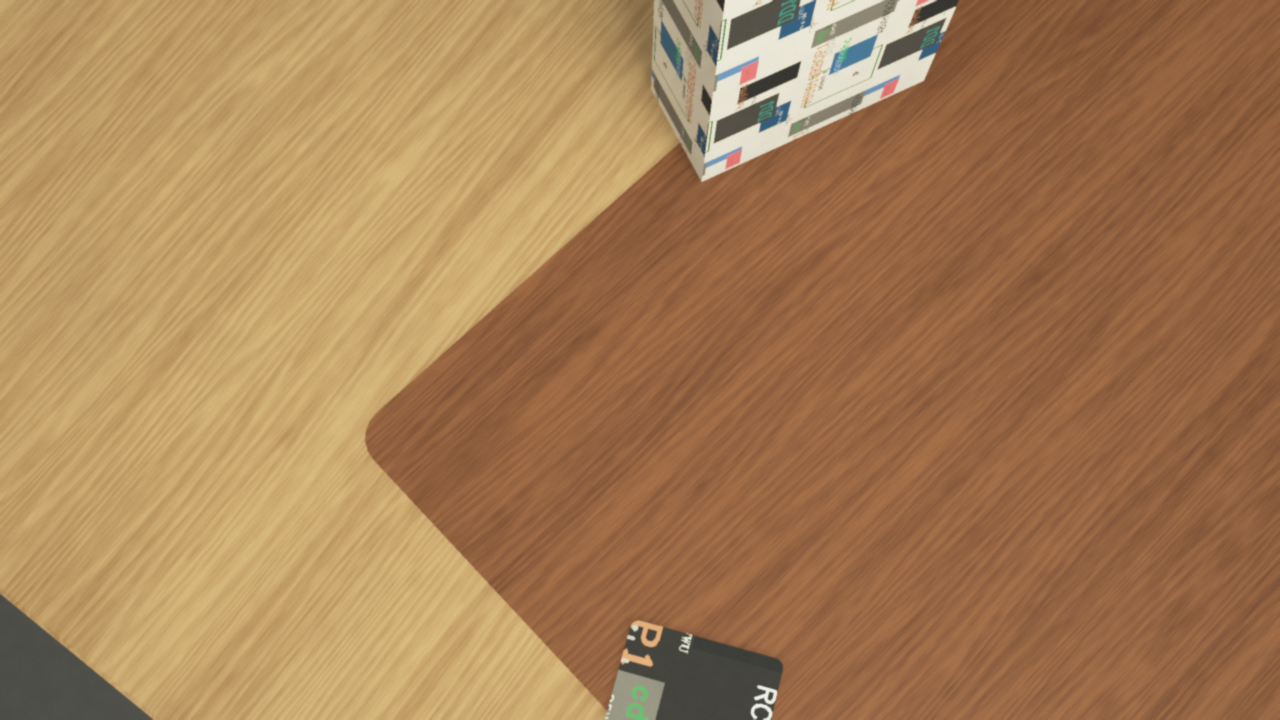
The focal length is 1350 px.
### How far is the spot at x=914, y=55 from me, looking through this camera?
49.5 cm, roughly.

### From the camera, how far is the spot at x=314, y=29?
It's 52.9 cm away.

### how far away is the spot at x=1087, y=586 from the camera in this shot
47.0 cm or so.

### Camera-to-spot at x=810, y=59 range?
45.4 cm, roughly.

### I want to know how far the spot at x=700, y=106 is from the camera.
About 46.4 cm.

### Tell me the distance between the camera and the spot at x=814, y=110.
Around 49.8 cm.

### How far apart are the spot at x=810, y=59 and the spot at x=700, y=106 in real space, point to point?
The distance is about 4.0 cm.

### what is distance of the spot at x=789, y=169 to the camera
The camera is 51.3 cm from the spot at x=789, y=169.

